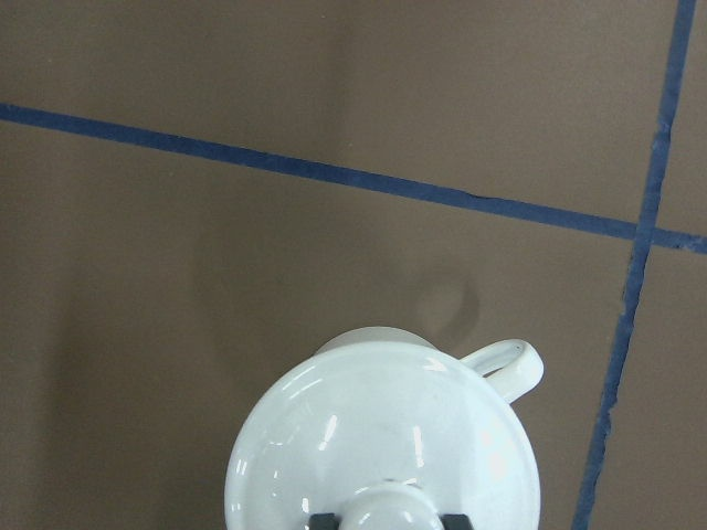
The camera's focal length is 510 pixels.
Estimate how far from the lens pixel <144, 369> is. In centimetres, please. Digits only.
29.7
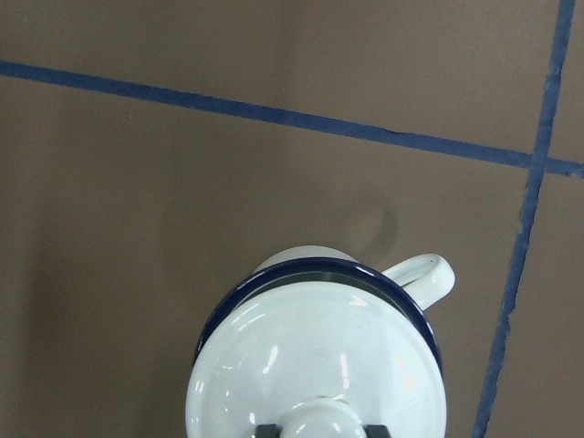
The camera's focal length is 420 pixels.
Estimate how far from the lens pixel <351, 237> is. In centimetres, please. Digits only.
28.0
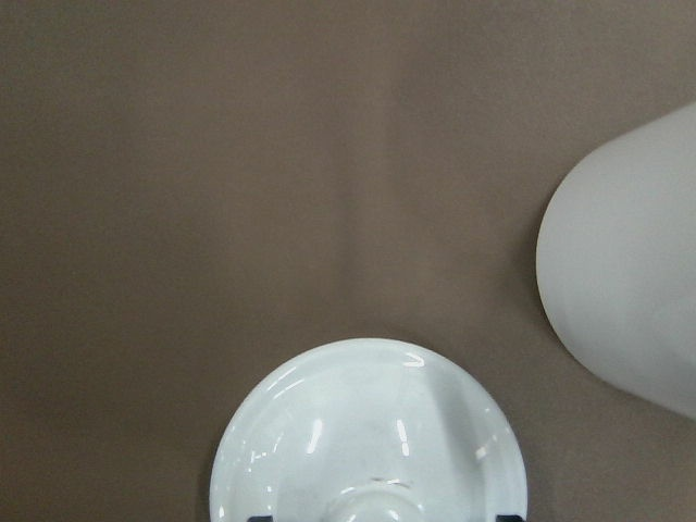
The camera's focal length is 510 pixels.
Estimate how far from the lens pixel <344, 350> is. In centimetres, please. Digits only.
17.2
